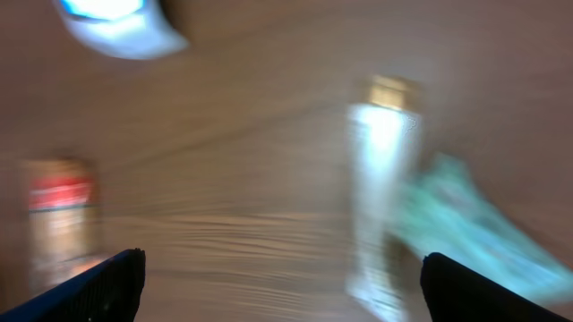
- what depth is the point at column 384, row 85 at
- 28.6 cm
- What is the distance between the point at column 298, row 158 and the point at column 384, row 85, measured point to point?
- 11.6 cm
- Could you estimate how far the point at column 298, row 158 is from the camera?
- 32.1 cm
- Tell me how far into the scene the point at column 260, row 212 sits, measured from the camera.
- 34.1 cm
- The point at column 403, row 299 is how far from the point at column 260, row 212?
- 17.5 cm
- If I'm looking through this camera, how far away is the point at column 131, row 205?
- 41.2 cm
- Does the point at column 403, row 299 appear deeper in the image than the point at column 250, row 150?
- No
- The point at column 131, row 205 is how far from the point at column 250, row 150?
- 20.6 cm
